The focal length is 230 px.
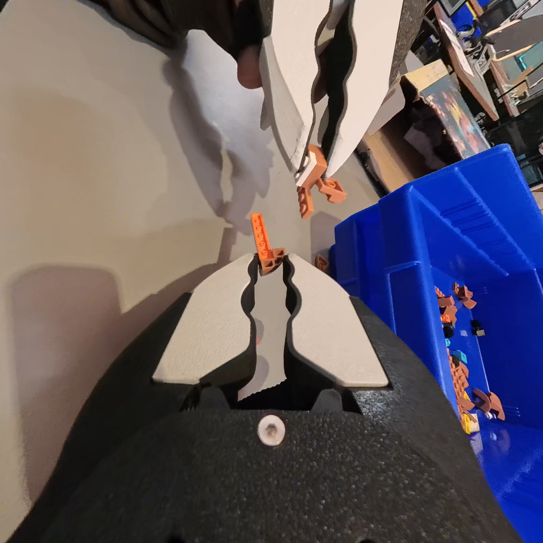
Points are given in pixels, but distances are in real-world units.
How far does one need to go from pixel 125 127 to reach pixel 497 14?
155.42 inches

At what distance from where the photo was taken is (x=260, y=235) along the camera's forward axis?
141 mm

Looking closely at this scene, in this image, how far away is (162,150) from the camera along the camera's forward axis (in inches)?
7.38

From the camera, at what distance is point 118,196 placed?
0.161m

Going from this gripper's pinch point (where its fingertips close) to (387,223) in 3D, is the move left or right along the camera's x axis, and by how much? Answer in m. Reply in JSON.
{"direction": "right", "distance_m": 0.091}

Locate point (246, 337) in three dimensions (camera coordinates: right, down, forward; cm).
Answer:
(-0.8, 2.2, 7.6)

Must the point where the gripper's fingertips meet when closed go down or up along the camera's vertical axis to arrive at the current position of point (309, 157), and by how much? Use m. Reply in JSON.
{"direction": "up", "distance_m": 0.050}

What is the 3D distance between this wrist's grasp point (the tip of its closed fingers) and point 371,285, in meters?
0.096

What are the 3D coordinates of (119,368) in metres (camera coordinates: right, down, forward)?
(-0.044, 0.028, 0.065)

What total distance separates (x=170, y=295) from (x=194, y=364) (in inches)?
4.22

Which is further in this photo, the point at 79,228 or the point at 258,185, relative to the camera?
the point at 258,185

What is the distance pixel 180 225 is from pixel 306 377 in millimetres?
153

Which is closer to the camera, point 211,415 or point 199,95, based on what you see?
point 211,415

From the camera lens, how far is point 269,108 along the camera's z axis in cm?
11.4

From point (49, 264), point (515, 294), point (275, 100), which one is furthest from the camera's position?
point (515, 294)

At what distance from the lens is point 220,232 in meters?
0.196

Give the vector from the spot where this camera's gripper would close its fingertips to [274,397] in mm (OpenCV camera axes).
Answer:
(2, 109, 37)

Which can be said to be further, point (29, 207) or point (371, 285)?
point (371, 285)

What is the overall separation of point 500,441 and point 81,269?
391mm

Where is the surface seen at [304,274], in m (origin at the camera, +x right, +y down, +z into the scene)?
(0.016, 0.002, 0.108)

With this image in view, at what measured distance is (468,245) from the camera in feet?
0.794

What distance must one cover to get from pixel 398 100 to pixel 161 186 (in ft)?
1.155

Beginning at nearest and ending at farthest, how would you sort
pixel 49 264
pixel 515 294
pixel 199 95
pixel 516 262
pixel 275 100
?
pixel 275 100 → pixel 49 264 → pixel 199 95 → pixel 516 262 → pixel 515 294

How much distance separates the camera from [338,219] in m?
0.283

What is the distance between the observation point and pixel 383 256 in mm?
183

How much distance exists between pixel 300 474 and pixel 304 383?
29 mm

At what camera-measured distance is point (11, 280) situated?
12.3 centimetres
